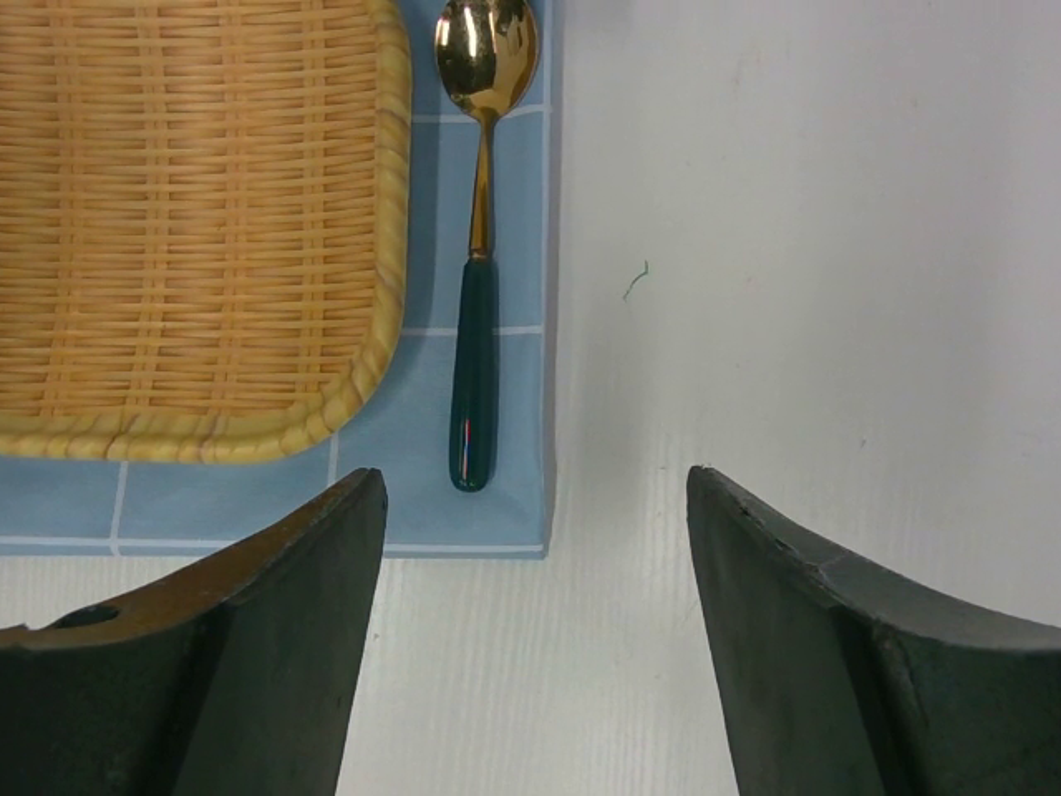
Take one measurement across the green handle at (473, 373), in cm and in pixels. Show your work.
Actual size ≈ 8.5 cm
Opposite edges: (473, 259), (473, 491)
Apparent size = 491 - 259 = 232 px
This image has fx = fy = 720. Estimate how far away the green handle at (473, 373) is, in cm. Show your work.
Distance = focal length * actual size / apparent size = 720 * 8.5 / 232 = 26.4 cm
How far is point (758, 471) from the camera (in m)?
0.271
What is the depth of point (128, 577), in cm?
27.9
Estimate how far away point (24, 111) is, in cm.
26.8
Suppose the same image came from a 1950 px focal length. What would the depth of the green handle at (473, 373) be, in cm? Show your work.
Distance = focal length * actual size / apparent size = 1950 * 8.5 / 232 = 71.4 cm
